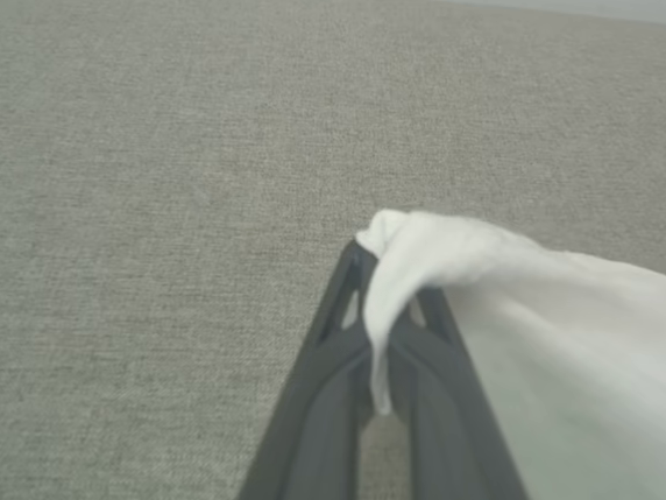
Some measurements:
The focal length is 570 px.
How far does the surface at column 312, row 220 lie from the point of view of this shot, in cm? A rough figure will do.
Roughly 21 cm.
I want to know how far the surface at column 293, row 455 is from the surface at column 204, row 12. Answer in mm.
Roughly 333 mm.
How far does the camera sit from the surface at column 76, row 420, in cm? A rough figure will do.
Roughly 16 cm.
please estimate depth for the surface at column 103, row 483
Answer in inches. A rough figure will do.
Roughly 6 in.
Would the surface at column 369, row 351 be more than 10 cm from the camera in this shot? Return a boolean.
False
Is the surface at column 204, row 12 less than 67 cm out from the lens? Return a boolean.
True
